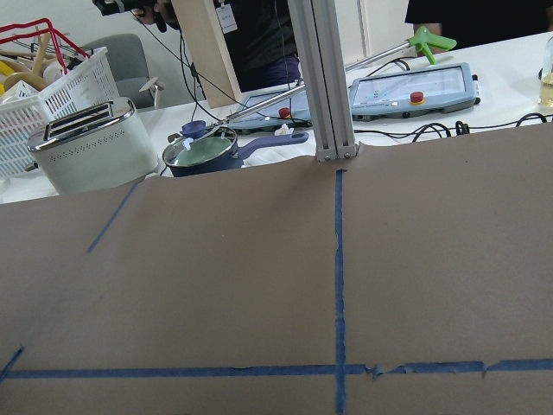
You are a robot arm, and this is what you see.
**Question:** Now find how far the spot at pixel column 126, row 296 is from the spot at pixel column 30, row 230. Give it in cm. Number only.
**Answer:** 34.2

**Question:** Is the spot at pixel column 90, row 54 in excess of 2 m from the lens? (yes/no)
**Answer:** no

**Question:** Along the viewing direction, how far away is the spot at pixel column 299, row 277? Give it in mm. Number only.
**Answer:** 482

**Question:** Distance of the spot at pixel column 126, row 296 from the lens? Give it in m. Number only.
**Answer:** 0.531

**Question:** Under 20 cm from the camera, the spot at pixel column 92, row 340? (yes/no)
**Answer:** no

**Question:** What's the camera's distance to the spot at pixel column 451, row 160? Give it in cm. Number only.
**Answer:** 59.7

